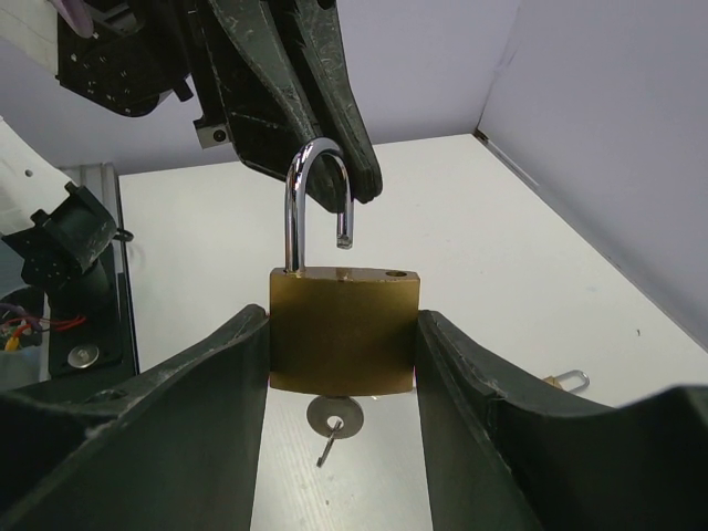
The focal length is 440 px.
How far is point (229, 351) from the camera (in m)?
0.098
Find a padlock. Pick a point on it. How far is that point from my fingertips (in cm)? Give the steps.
Where the fingertips would meet: at (343, 316), depth ≈ 14.9 cm
Padlock: at (343, 321), depth ≈ 13.5 cm
Forward = object depth − fingertip depth = 13.5 − 14.9 = -1.4 cm
Right of the fingertips ≈ 0.0 cm
Down from the fingertips ≈ 0.0 cm
Total distance = √(forward² + right² + down²) = √((-1.4)² + 0.0² + 0.0²) = 1.4 cm
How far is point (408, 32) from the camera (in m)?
0.760
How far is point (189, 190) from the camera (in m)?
0.695
